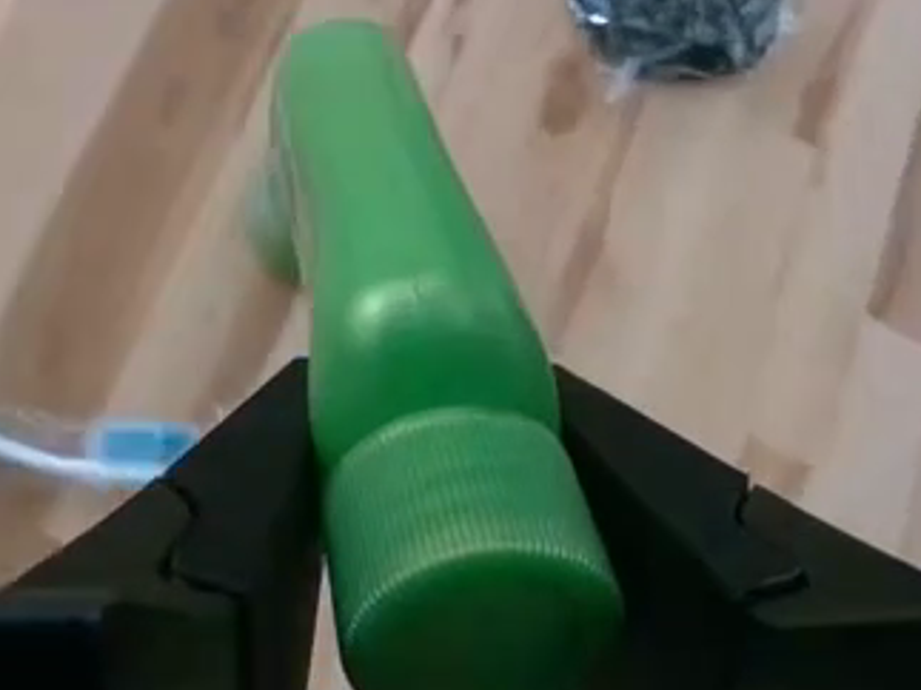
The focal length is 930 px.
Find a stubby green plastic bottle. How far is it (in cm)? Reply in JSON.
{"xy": [471, 580], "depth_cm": 6.6}
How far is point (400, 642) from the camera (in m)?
0.067
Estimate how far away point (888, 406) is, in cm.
37.7
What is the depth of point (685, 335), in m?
0.359
